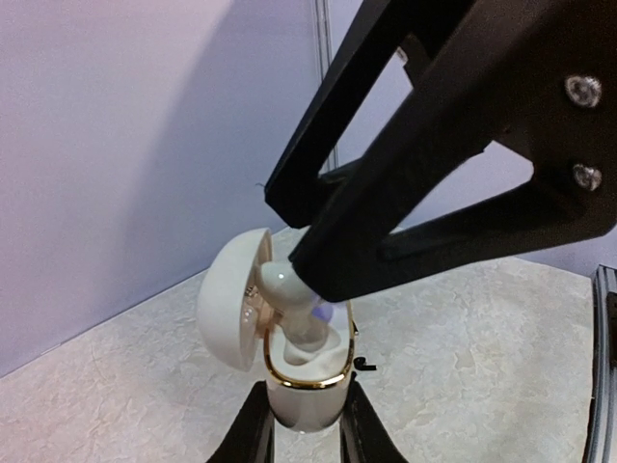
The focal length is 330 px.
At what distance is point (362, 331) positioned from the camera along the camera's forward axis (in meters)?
0.461

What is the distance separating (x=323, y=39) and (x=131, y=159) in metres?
0.583

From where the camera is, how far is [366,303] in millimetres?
522

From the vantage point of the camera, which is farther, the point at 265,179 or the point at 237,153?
the point at 265,179

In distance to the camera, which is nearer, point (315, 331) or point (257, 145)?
point (315, 331)

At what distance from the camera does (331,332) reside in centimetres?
8.3

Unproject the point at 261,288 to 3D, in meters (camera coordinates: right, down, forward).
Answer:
(-0.011, 0.016, 0.083)

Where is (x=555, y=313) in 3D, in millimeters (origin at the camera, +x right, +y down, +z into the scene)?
(415, 143, 425)

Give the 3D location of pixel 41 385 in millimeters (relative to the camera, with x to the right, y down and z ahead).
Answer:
(-407, 244, 351)

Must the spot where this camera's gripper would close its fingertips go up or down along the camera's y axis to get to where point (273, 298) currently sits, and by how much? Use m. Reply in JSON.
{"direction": "up", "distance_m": 0.034}

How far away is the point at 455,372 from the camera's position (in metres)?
0.366

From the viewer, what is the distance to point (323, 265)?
0.200 ft

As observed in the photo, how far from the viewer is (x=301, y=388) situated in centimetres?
6.8

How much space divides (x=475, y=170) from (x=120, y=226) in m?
0.725

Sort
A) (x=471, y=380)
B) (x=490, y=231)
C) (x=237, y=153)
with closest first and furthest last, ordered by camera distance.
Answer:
(x=490, y=231), (x=471, y=380), (x=237, y=153)

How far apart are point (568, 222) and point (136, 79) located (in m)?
0.605

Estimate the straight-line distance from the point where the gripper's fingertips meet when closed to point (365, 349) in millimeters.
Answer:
363

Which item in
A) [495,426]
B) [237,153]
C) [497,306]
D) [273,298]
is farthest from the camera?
[237,153]

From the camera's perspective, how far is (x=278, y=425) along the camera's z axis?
32.5 centimetres

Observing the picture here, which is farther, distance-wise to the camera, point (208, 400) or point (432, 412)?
point (208, 400)

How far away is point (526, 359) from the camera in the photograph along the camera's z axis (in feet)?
1.175

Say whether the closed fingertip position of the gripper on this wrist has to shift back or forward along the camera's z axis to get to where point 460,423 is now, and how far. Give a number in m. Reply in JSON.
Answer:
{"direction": "forward", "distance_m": 0.203}

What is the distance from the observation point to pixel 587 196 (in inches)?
2.05

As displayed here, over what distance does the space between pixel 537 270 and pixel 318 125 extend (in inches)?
26.13

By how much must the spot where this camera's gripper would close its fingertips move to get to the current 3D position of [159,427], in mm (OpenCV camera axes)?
(-176, 188, 224)

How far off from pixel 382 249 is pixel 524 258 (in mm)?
699

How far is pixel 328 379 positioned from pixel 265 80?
0.727 metres
